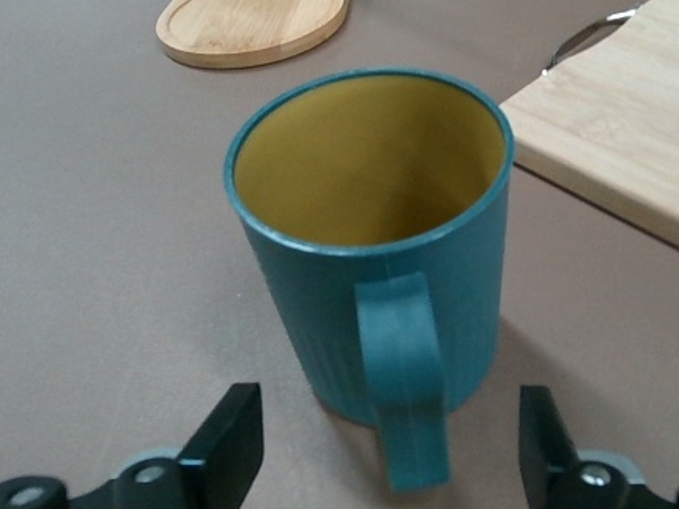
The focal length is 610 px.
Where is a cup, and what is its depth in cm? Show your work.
Location: (367, 178)
Opposite edges: (332, 76), (469, 394)
Size in the image = √((469 - 332)² + (394 - 76)²) = 346 px
True size ≈ 11.8 cm
Distance from the camera = focal length × true size / size in the image = 610 × 11.8 / 346 = 20.8 cm
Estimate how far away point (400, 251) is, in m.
0.14
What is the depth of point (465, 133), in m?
0.20
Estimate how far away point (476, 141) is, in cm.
19.8
